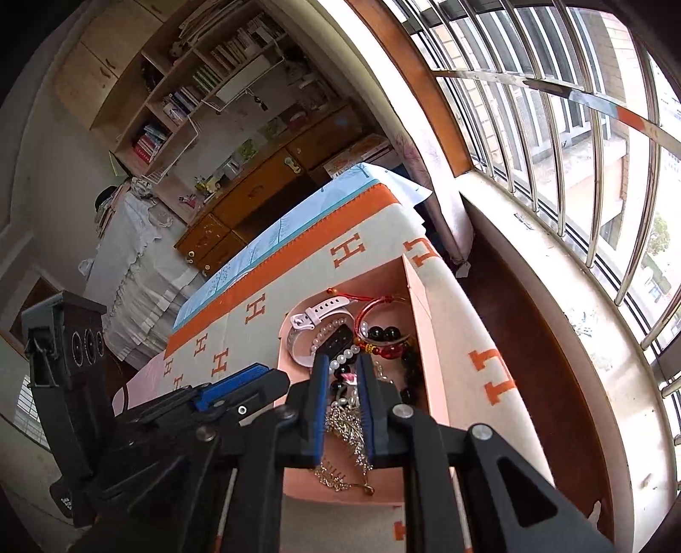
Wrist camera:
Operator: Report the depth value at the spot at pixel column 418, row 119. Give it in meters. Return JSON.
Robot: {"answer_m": 0.557}
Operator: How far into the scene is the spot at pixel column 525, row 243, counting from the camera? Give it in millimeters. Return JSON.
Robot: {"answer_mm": 551}
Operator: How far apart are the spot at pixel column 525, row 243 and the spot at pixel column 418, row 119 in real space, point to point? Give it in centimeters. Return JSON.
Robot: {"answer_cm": 43.1}
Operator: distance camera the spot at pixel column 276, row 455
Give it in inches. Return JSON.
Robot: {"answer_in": 2.4}
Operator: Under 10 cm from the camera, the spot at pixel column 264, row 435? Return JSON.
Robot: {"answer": true}
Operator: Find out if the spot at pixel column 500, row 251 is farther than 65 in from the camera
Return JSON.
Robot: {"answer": false}
